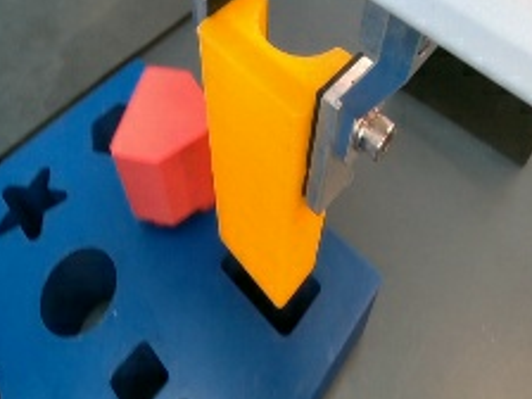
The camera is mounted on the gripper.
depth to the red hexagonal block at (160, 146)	19 centimetres
